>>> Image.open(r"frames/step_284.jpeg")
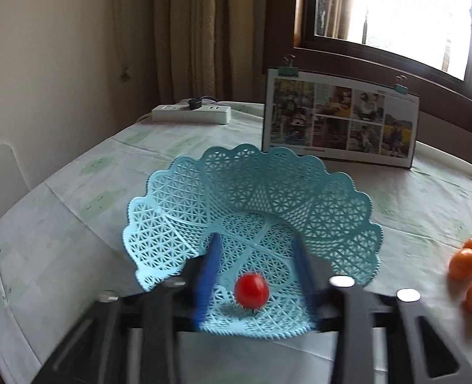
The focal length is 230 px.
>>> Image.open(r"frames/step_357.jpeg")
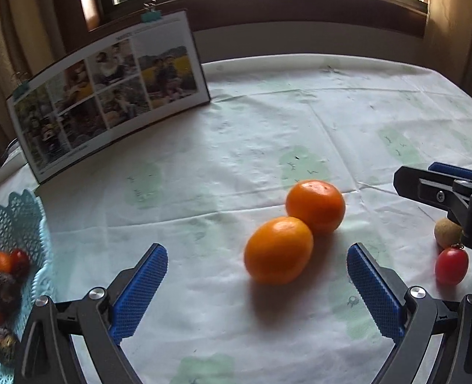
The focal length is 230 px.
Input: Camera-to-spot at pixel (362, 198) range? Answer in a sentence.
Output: From where the picture was taken, the spot at pixel (362, 198) is about 16.3 cm away.
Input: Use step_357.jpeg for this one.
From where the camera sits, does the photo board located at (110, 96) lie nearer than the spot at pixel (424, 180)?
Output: Nope
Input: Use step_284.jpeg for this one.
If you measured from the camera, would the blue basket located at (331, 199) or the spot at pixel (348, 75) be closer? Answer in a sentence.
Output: Comparing the blue basket located at (331, 199) and the spot at pixel (348, 75), the smaller distance from the camera belongs to the blue basket located at (331, 199).
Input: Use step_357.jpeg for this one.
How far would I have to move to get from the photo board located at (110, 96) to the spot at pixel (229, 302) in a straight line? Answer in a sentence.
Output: A string stretched from the photo board located at (110, 96) to the spot at pixel (229, 302) would measure 27.2 cm.
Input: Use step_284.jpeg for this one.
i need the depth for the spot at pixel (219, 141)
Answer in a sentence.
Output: The spot at pixel (219, 141) has a depth from the camera of 39.9 cm.
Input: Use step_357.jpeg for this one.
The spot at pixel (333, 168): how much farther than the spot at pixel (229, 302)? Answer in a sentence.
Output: The offset in depth of the spot at pixel (333, 168) relative to the spot at pixel (229, 302) is 6.0 cm.
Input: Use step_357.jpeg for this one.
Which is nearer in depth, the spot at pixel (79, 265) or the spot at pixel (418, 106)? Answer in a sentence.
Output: Comparing the spot at pixel (79, 265) with the spot at pixel (418, 106), the nearer to the camera is the spot at pixel (79, 265).
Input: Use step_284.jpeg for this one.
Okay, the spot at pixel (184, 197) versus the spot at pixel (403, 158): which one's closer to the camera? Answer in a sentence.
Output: The nearer to the camera, of the spot at pixel (184, 197) and the spot at pixel (403, 158), is the spot at pixel (184, 197).
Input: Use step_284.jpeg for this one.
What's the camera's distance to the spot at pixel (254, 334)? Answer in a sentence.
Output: In camera coordinates, the spot at pixel (254, 334) has a depth of 10.2 cm.
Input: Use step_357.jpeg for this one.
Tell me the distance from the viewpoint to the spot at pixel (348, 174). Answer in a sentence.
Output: The estimated depth of the spot at pixel (348, 174) from the camera is 18.2 cm.
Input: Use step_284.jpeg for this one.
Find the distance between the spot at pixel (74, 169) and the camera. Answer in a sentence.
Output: The distance between the lens and the spot at pixel (74, 169) is 33.4 cm.
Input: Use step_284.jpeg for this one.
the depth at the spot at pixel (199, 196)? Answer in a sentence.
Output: The camera sees the spot at pixel (199, 196) at a depth of 24.8 cm.
